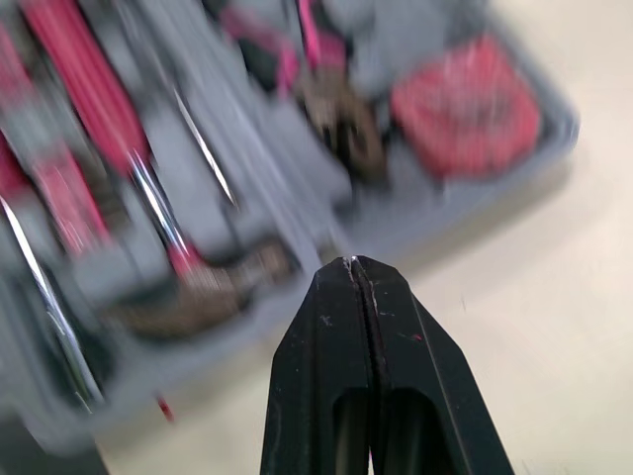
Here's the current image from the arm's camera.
Pixel (21, 71) and pixel (280, 298): distance?
1. 31.6 cm 2. 15.4 cm 3. 7.5 cm
-> 2. 15.4 cm
Please tell me the depth of pixel (410, 28) as seen from the camera.
1. 26.9 cm 2. 18.4 cm
-> 2. 18.4 cm
Camera-to-pixel (406, 174) range?
1. 33.5 cm 2. 16.7 cm
-> 2. 16.7 cm
how far away is pixel (410, 28) from pixel (406, 174)
1. 7.6 cm 2. 12.8 cm 3. 4.5 cm 4. 21.6 cm
-> 1. 7.6 cm
